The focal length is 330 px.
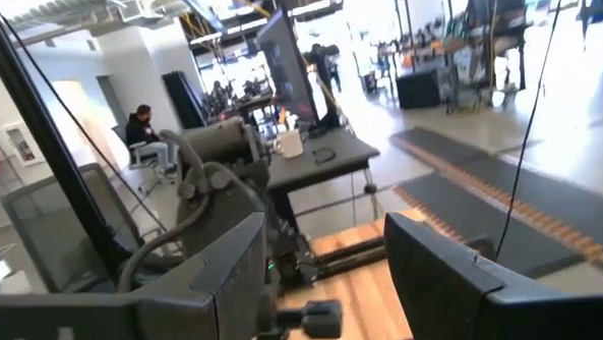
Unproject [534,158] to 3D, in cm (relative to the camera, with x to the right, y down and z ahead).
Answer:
(207.3, -10.5, 295.9)

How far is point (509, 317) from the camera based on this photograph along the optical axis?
0.055 m

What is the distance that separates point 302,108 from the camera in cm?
119.9

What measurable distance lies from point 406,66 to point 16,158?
5.873m

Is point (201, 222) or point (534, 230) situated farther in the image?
point (534, 230)

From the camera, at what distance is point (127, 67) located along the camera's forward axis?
16.641 ft

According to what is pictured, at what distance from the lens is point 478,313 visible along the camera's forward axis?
2.47 inches

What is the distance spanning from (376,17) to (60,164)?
18.110 feet

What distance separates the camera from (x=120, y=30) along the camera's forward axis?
493.3 cm

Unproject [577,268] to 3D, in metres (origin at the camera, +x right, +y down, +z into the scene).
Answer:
(1.421, 0.505, 1.717)

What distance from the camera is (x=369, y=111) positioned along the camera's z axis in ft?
19.494

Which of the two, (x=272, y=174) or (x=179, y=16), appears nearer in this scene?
(x=272, y=174)

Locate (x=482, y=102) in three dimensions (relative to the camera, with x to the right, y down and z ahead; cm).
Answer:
(265.4, -99.4, 487.5)

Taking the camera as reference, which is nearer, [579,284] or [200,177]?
[200,177]

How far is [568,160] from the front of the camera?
2750 millimetres

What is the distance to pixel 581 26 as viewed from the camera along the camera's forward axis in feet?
14.999

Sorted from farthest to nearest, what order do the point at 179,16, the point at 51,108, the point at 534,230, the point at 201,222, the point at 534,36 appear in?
the point at 179,16, the point at 534,36, the point at 534,230, the point at 51,108, the point at 201,222

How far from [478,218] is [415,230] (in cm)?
258.9

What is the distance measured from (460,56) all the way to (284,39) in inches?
181.48

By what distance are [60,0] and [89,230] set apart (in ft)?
15.473

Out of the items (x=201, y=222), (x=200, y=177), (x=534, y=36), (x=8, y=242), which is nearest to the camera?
(x=201, y=222)

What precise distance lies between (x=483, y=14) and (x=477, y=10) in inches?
3.93

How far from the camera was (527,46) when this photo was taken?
4.513 meters
